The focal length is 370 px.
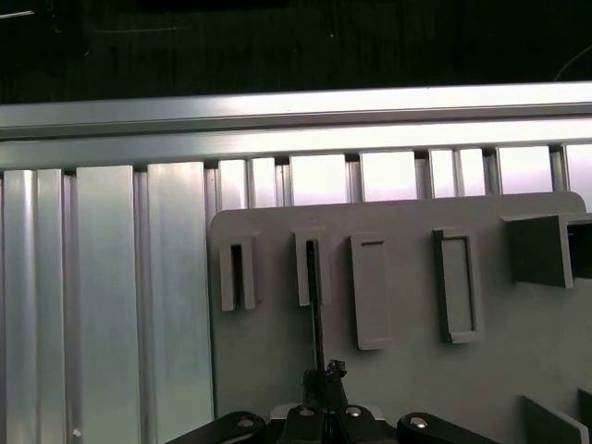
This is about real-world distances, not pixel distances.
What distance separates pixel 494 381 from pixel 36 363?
0.247 metres

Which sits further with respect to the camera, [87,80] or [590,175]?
[87,80]

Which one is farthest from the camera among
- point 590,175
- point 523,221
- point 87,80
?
point 87,80

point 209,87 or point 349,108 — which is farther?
point 209,87

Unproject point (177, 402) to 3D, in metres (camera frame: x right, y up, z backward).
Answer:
(-0.063, -0.095, -0.196)

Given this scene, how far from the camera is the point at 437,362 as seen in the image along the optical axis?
19.5 cm

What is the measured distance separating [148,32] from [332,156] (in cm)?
104.5

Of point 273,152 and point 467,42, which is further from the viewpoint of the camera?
point 467,42

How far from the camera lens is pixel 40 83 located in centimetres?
100.3

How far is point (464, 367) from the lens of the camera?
0.195 meters

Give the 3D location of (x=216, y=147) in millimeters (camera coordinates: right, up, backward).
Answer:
(-43, 44, -204)

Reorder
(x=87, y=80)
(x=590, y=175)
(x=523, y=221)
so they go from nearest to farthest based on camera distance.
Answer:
(x=523, y=221) → (x=590, y=175) → (x=87, y=80)

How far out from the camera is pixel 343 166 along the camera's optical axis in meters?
0.205

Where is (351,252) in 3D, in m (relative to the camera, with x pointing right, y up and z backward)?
(0.029, -0.013, -0.187)

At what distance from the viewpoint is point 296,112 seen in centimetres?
20.4

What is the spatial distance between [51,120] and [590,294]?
312mm

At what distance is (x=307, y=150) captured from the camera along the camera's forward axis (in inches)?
8.07

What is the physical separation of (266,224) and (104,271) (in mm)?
93

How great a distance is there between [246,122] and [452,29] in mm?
1101

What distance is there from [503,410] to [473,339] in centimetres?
4.8

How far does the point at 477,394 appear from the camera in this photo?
0.638ft

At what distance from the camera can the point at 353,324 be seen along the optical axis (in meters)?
0.194

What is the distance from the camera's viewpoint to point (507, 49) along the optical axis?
1056 mm
